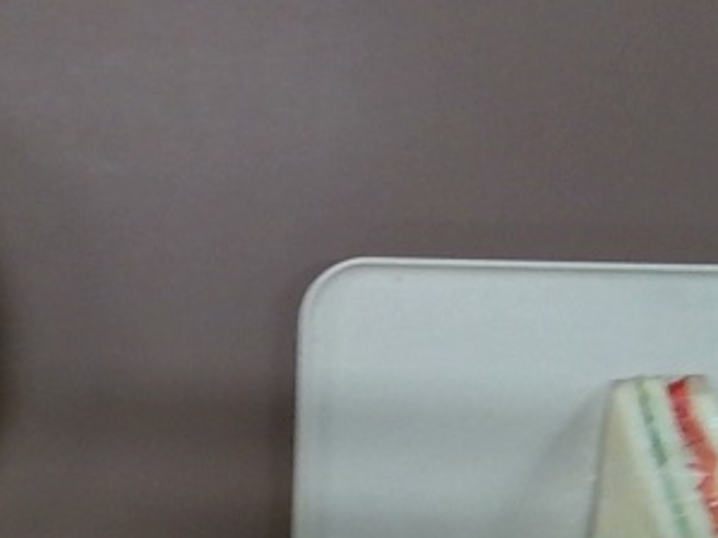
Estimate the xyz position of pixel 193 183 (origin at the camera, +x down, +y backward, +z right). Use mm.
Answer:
(-45, -495, -89)

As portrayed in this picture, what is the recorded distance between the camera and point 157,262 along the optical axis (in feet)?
1.62

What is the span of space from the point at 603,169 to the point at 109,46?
26.7 cm

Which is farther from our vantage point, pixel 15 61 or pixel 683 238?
pixel 683 238

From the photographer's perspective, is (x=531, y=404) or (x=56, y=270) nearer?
(x=56, y=270)

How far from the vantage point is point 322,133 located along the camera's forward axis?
50.1 cm

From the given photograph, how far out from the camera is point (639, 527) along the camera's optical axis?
0.48m

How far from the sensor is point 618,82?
51.6 centimetres

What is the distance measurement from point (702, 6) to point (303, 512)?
33.5cm

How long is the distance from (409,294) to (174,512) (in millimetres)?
177

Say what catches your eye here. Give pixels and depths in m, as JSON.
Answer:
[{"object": "tray", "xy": [426, 488], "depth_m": 0.516}]

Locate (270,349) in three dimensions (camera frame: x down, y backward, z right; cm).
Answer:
(4.4, -50.4, -4.9)

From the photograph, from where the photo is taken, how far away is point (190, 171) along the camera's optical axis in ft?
1.62

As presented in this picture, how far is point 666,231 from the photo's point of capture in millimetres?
523

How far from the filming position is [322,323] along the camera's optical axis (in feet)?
1.65

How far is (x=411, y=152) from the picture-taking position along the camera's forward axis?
506 mm

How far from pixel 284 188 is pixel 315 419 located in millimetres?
126
